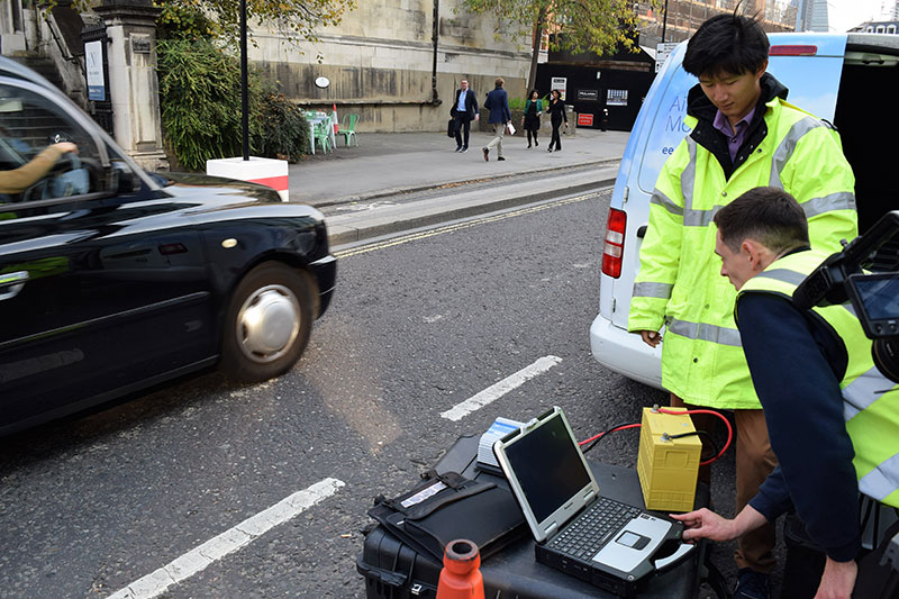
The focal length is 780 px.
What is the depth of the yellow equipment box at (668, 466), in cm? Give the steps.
Opposite edges: (675, 407), (663, 511)
Actual span ≈ 36.5 cm
Span in pixels = √((675 − 663)² + (511 − 407)²) = 105 px
Depth = focal length × actual span ÷ span in pixels = 780 × 36.5 ÷ 105 = 271.1 cm
